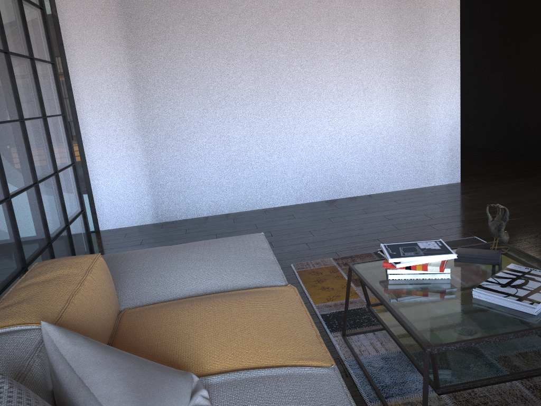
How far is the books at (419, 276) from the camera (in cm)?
200.9
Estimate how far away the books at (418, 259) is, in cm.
199.1
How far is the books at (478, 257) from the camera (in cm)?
205.8
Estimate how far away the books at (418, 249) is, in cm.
198.7
